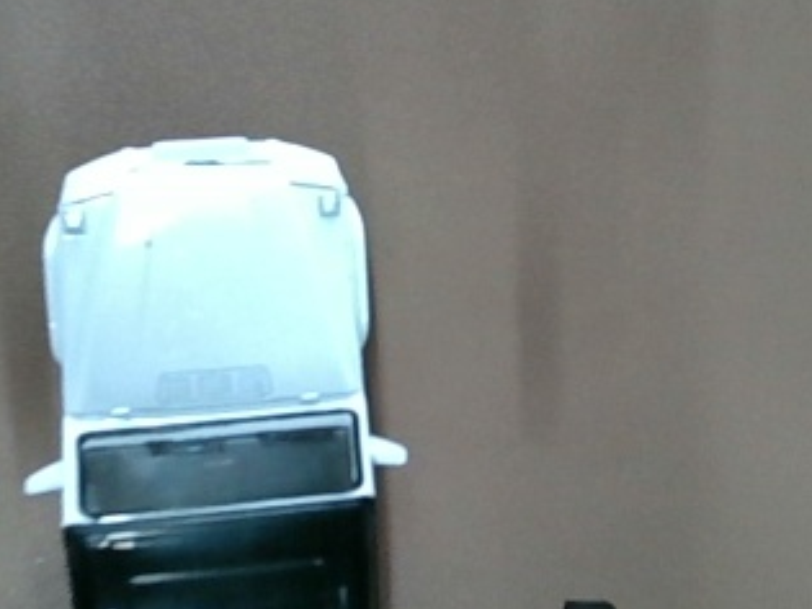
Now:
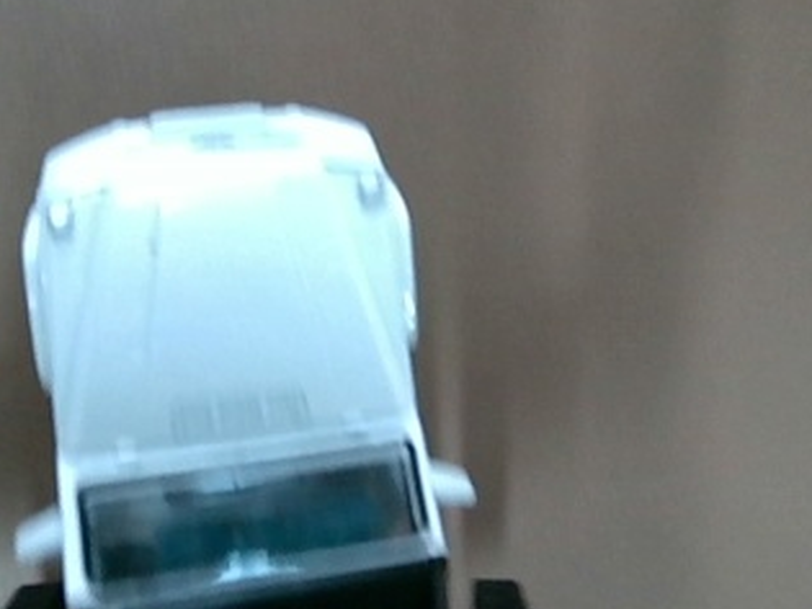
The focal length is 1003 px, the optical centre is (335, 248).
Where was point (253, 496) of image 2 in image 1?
moved
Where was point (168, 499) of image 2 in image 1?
moved
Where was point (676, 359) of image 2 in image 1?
out of view
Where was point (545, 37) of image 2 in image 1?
out of view
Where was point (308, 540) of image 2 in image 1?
moved
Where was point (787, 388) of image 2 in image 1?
out of view
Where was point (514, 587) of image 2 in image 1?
on the gripper
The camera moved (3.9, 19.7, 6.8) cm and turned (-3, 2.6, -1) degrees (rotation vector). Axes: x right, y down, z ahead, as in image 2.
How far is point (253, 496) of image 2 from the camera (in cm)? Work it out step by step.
Match in image 1: it moved, so can't triangulate
Depth ~ 12.2 cm
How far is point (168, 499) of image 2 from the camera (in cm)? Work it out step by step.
Match in image 1: it moved, so can't triangulate
Depth ~ 12.2 cm
